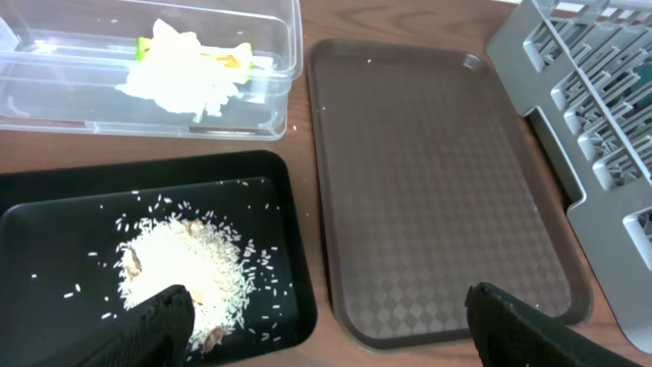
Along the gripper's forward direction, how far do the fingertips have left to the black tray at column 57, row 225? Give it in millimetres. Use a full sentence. Ignoring sideways offset, the black tray at column 57, row 225 is ahead of the fingertips along the tool axis by 181 millimetres.
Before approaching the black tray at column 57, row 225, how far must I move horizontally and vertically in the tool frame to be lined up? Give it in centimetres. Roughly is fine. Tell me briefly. Go 25 centimetres to the left and 9 centimetres down.
